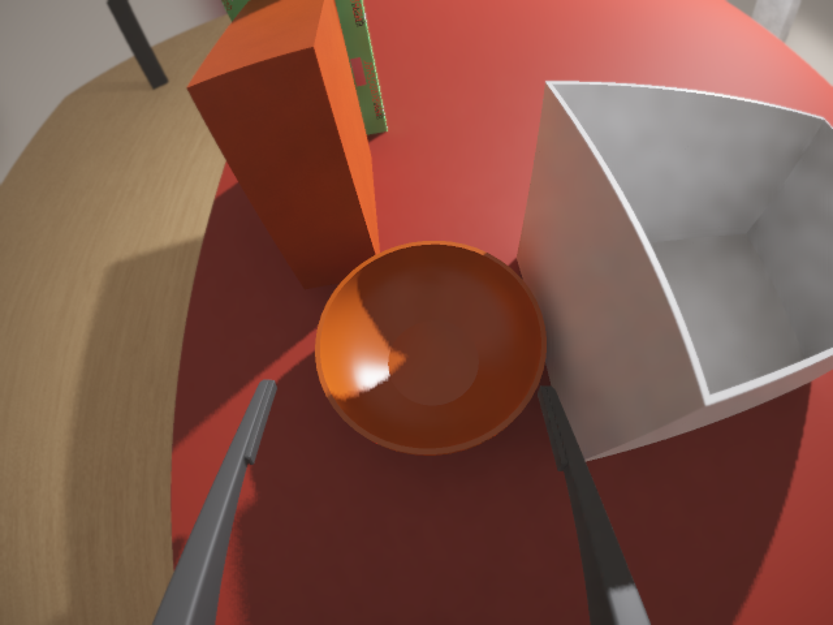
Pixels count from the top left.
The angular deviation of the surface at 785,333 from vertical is 90 degrees.
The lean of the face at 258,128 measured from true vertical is 0 degrees.
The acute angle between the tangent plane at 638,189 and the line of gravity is 0 degrees.
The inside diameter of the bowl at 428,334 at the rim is 9.2 cm.
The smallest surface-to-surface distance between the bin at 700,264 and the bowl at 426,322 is 0.6 cm.
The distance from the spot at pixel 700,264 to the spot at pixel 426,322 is 17.5 cm.
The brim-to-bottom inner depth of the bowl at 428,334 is 3.1 cm.
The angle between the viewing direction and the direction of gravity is 28 degrees.
